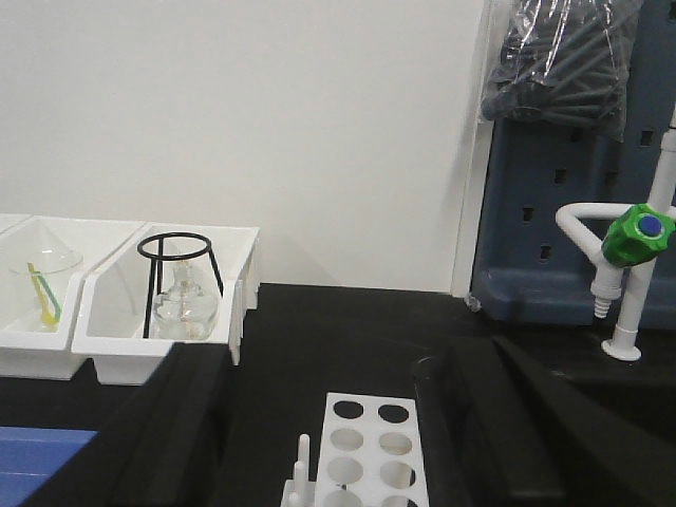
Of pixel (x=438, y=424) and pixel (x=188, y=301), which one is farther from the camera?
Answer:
pixel (x=188, y=301)
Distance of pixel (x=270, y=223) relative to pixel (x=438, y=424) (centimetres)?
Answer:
38.6 cm
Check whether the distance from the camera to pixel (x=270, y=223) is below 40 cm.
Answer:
no
